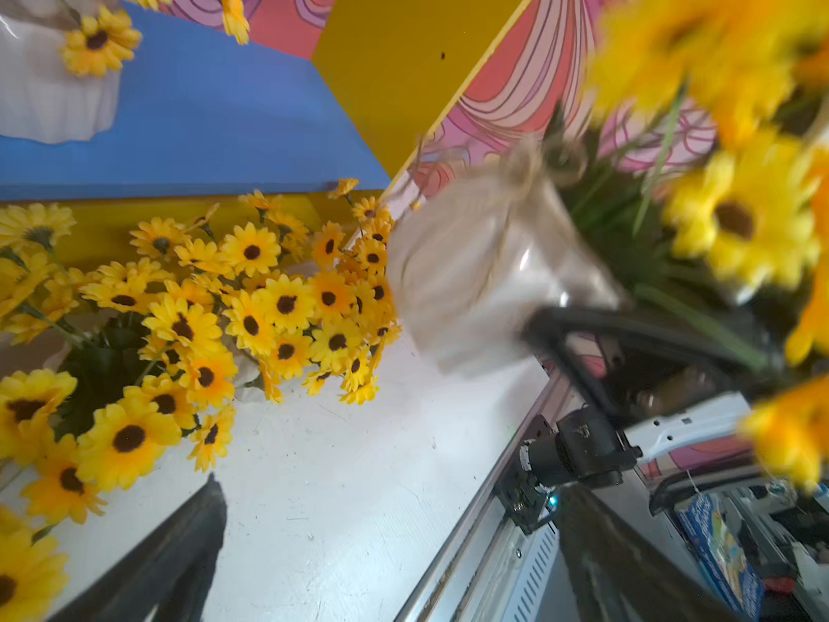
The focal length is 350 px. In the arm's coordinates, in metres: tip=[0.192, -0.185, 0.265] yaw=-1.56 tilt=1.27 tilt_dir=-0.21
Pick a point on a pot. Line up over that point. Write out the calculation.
Pot: at (481, 269)
Where the gripper would land: (184, 586)
Error right in the image ≈ 0.025 m
Error up in the image ≈ 0.078 m
Image right, in the arm's axes = (cos(yaw), sin(yaw)) = (cos(-1.56), sin(-1.56)) = (0.011, -1.000)
Image up, in the arm's axes = (-sin(yaw), cos(yaw)) = (1.000, 0.011)
Move = error right × image right + error up × image up = 0.025 × (0.011, -1.000) + 0.078 × (1.000, 0.011) = (0.078, -0.024) m
Goal = tip + move = (0.192, -0.185) + (0.078, -0.024) = (0.270, -0.209) m
Distance to move = √(0.078² + (-0.024)²) = 0.082 m
Lined up to begin with (within 0.02 m)? 0.082 ≥ 0.02, so no
